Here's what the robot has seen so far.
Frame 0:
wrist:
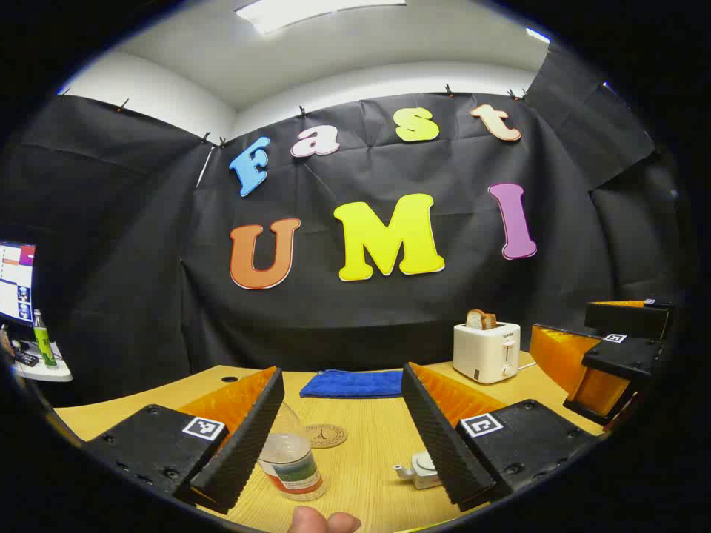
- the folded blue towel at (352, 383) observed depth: 52.0 centimetres
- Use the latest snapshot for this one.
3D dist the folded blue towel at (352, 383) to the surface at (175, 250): 86.0 centimetres
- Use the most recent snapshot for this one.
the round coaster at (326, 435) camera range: 29.4 centimetres
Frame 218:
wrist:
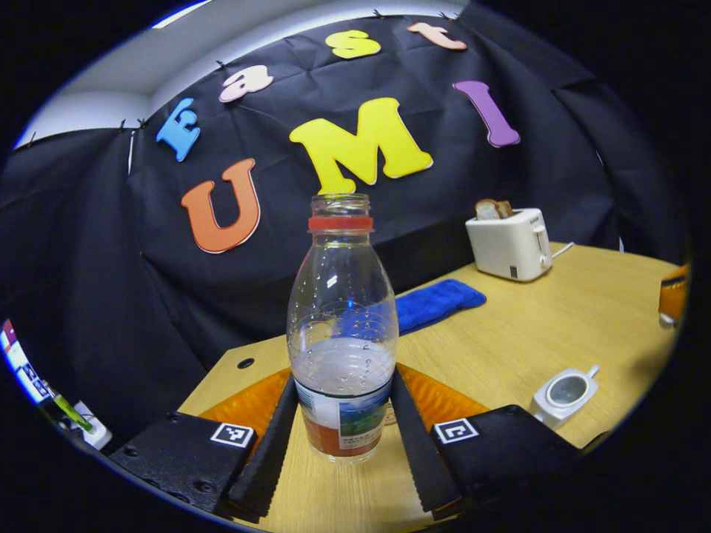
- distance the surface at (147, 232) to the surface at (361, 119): 81.8 centimetres
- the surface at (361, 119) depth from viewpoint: 52.6 centimetres
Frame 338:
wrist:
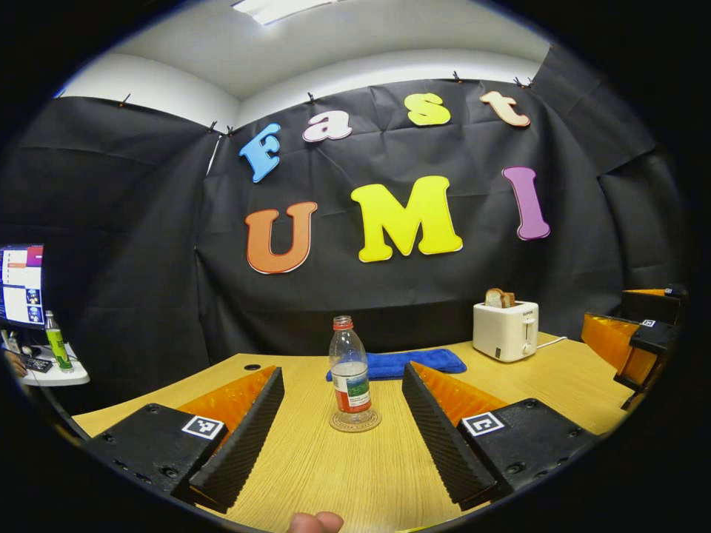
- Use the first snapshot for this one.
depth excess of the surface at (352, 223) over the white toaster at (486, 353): 31.8 centimetres
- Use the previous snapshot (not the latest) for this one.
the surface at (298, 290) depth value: 9.7 centimetres
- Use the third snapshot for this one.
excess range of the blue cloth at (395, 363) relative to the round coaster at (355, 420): 24.9 centimetres
